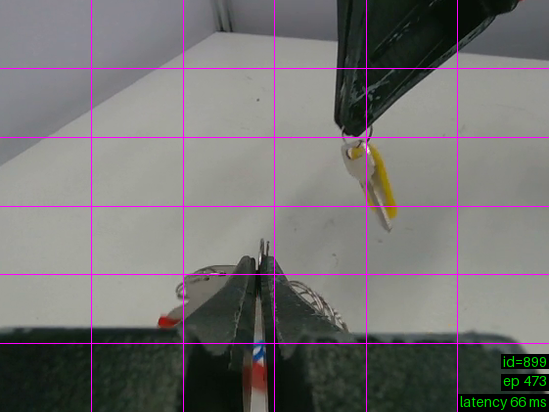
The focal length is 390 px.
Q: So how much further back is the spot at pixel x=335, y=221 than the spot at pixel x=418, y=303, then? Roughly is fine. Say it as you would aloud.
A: Seventy-four millimetres.
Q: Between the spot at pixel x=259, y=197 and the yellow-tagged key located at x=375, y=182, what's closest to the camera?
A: The yellow-tagged key located at x=375, y=182.
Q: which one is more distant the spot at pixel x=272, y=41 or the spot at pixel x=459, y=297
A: The spot at pixel x=272, y=41.
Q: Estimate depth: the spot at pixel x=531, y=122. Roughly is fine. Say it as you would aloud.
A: Four hundred forty millimetres.
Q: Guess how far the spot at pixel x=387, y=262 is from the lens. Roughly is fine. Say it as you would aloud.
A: Three hundred twenty-six millimetres.
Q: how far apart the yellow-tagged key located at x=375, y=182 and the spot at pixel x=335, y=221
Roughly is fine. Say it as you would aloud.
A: One hundred fifty-seven millimetres.
